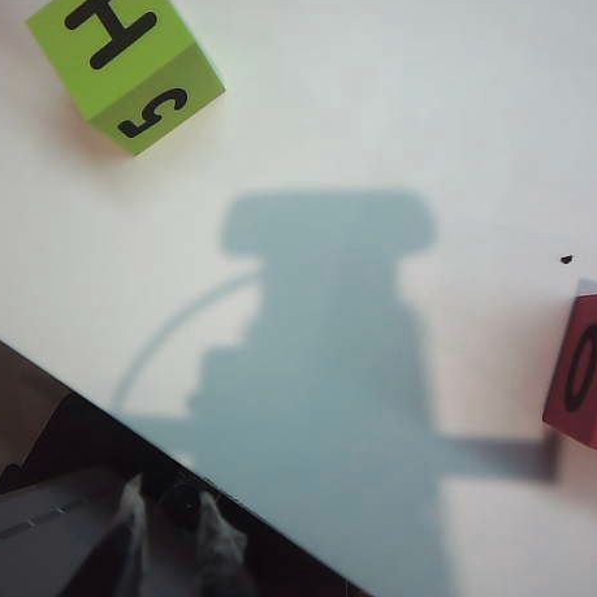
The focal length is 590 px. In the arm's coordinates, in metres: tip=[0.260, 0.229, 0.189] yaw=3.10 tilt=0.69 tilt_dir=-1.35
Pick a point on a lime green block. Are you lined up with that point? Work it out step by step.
Lime green block: at (126, 57)
Where the gripper would land if lowered straight down: (287, 414)
Error right in the picture ~ -0.055 m
Error up in the picture ~ 0.135 m
Picture right, in the arm's axes = (cos(yaw), sin(yaw)) = (cos(3.10), sin(3.10)) = (-0.999, 0.042)
Picture up, in the arm's axes = (-sin(yaw), cos(yaw)) = (-0.042, -0.999)
Move = error right * picture right + error up * picture up = -0.055 * (-0.999, 0.042) + 0.135 * (-0.042, -0.999) = (0.049, -0.137) m
Target = tip + move = (0.260, 0.229) + (0.049, -0.137) = (0.309, 0.092) m
Length of the move = sqrt(0.049**2 + (-0.137)**2) = 0.145 m
Lined up (within 0.02 m)? 0.145 >= 0.02, so no
